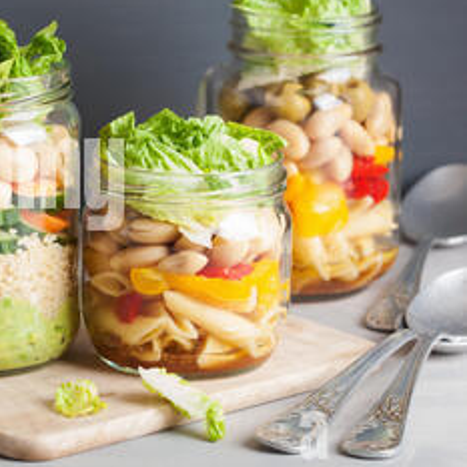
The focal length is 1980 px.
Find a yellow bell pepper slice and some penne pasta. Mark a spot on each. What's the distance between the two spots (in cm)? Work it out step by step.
Yellow bell pepper slice: at (233, 289), depth ≈ 84.8 cm
Penne pasta: at (217, 321), depth ≈ 85.0 cm
Offset in the image plane ≈ 1.5 cm
Depth offset = 85.0 − 84.8 = 0.2 cm
Distance = √(offset in the image plane² + depth offset²) = √(1.5² + 0.2²) = 1.5 cm
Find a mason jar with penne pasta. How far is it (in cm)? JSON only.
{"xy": [319, 115], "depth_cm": 96.1}
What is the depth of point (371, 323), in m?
0.957
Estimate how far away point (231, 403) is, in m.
0.849
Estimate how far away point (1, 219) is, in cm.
84.8
